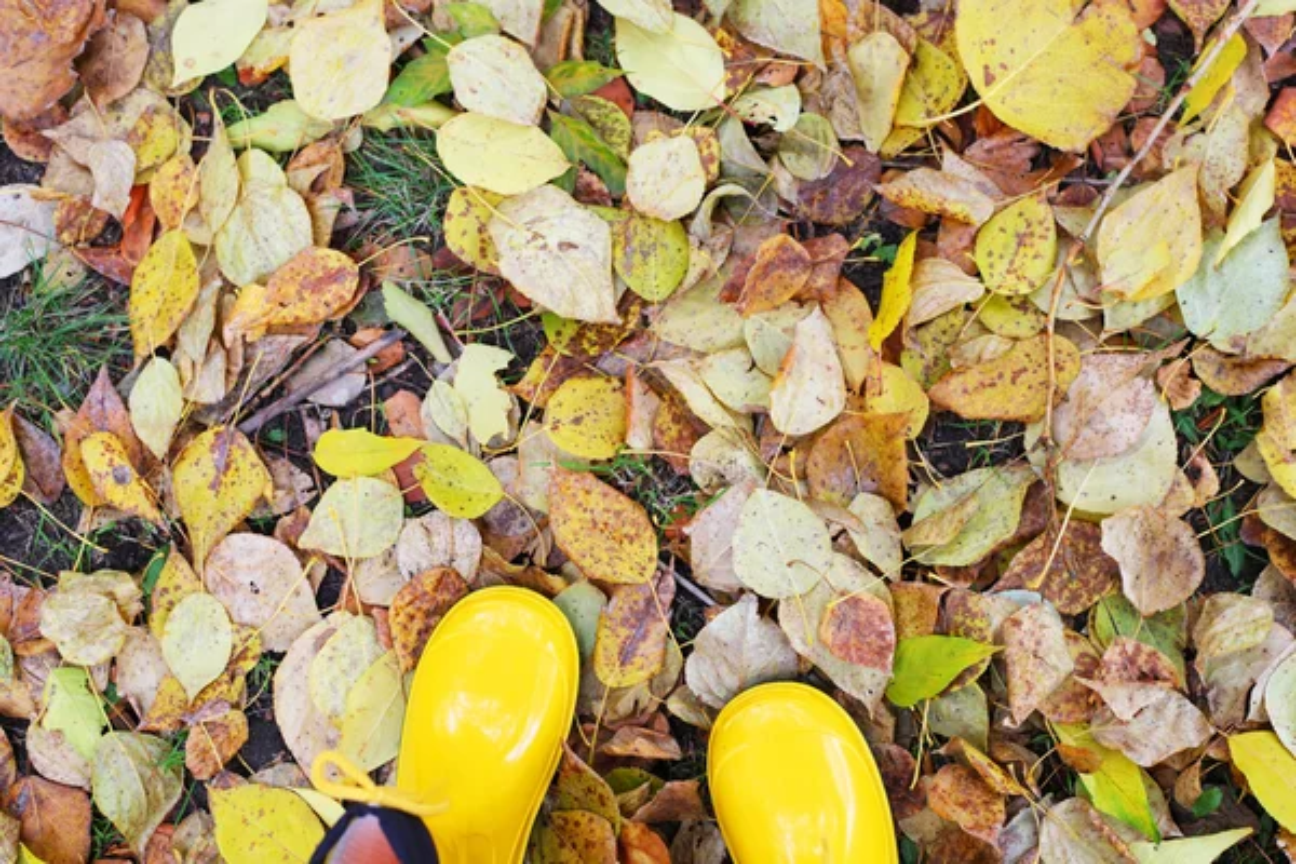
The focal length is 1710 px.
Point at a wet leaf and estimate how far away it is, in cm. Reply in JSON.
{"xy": [217, 484], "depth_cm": 98.4}
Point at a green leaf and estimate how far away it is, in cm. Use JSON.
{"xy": [1113, 783], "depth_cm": 94.5}
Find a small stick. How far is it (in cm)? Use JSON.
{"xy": [320, 383], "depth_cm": 99.9}
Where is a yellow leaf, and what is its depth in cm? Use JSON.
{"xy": [1009, 383], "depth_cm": 95.3}
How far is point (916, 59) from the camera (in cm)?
96.6
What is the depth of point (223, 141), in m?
0.985
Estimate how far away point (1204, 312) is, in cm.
94.7
